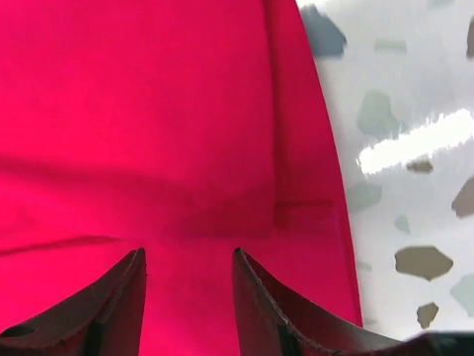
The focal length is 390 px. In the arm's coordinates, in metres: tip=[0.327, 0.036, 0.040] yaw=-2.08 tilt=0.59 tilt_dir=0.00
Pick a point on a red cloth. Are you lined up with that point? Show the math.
Red cloth: at (88, 117)
Going straight down, the gripper lands at: (209, 229)
Gap right in the picture ≈ -0.056 m
Gap up in the picture ≈ 0.048 m
Picture right, in the arm's axes = (cos(yaw), sin(yaw)) = (cos(-2.08), sin(-2.08)) = (-0.487, -0.873)
Picture up, in the arm's axes = (-sin(yaw), cos(yaw)) = (0.873, -0.487)
Move = gap right × picture right + gap up × picture up = -0.056 × (-0.487, -0.873) + 0.048 × (0.873, -0.487) = (0.069, 0.026) m
Target = tip + move = (0.327, 0.036) + (0.069, 0.026) = (0.396, 0.062) m
Length of the move = √(0.069² + 0.026²) = 0.074 m
Lined up (within 0.02 m)? 0.074 ≥ 0.02, so no
